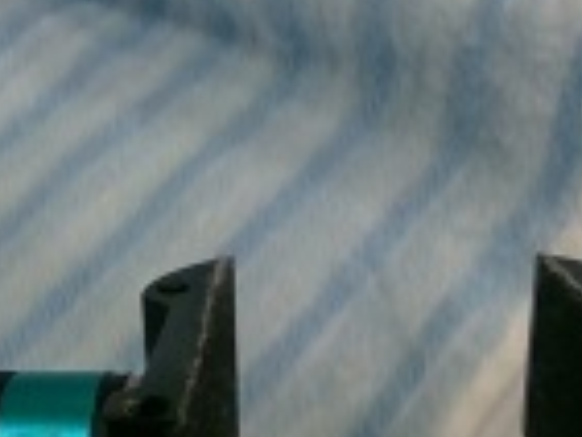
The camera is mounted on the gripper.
Along the viewing direction, how far away is the spot at pixel (154, 204)? (Unit: mm) Digits only.
158

depth of the spot at pixel (505, 303)
(Unit: mm) Digits only.
143

If I'm looking through this camera, how far away is the towel near (35, 117)? (Unit: mm) Digits only.
175

